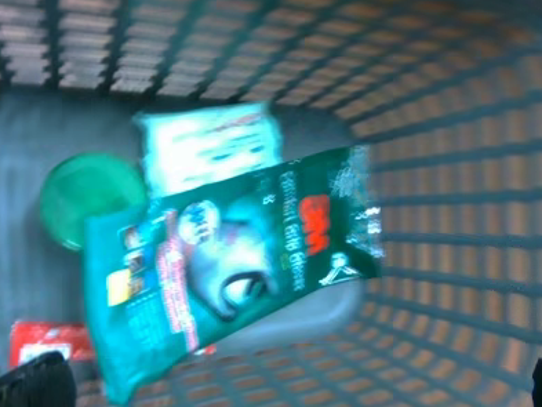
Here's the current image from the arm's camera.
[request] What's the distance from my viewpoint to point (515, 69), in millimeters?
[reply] About 306 mm from the camera.
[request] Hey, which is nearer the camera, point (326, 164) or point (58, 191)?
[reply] Point (58, 191), I think.
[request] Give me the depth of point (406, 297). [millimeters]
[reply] It's roughly 427 mm from the lens.
